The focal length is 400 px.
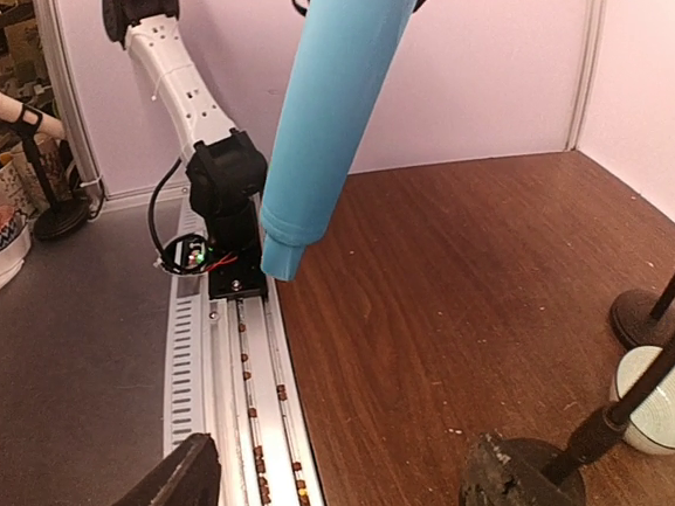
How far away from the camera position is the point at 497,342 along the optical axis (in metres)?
0.385

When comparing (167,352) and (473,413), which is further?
(167,352)

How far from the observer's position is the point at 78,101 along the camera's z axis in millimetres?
516

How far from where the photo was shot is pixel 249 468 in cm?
29.0

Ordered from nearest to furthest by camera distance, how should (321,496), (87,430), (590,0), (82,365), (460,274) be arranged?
(321,496) < (87,430) < (82,365) < (460,274) < (590,0)

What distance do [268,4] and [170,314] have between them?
46.9cm

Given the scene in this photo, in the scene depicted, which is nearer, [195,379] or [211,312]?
[195,379]

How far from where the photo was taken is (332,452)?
303 millimetres

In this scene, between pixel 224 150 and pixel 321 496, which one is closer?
pixel 321 496

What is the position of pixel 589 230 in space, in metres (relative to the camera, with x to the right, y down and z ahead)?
(0.393, -0.032, 0.534)

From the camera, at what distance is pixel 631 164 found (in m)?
0.656

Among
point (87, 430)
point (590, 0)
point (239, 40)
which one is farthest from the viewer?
point (590, 0)

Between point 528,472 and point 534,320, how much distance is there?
1.233 ft

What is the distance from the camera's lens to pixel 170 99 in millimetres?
399

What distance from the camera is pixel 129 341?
38.8 centimetres

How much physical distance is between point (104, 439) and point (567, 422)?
43.0 centimetres

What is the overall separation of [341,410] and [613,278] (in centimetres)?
40.2

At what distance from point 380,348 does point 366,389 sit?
5.0 cm

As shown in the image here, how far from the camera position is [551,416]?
312 millimetres

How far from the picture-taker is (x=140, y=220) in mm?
574

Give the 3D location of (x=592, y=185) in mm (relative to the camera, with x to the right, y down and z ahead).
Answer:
(491, -127, 648)

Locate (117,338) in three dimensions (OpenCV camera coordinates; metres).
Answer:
(-0.246, 0.097, 0.392)

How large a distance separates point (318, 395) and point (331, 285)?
0.482ft
